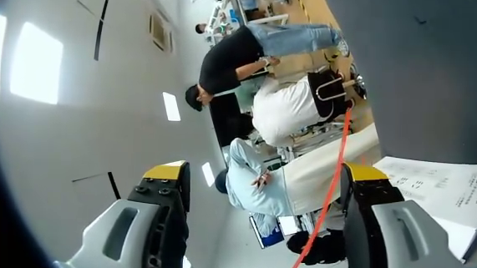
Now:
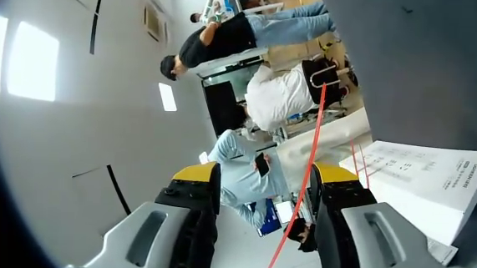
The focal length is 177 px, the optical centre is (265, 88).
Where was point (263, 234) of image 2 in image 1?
[265, 246]
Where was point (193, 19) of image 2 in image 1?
[198, 30]
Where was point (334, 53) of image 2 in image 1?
[339, 65]
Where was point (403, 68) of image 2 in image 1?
[415, 82]
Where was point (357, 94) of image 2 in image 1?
[364, 107]
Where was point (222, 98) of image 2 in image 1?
[227, 109]
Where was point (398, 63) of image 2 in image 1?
[411, 76]
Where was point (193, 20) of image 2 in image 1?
[198, 30]
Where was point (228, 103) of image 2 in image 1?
[232, 114]
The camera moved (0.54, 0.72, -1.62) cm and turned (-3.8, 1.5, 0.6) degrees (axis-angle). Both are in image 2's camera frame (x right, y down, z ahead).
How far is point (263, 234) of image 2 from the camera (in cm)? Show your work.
Same point in image 1: (265, 246)
Lens distortion: too large to triangulate
Depth by eye ≈ 188.1 cm
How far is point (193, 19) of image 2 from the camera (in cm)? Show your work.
Same point in image 1: (198, 30)
Lens distortion: too large to triangulate
Depth by eye ≈ 309.9 cm
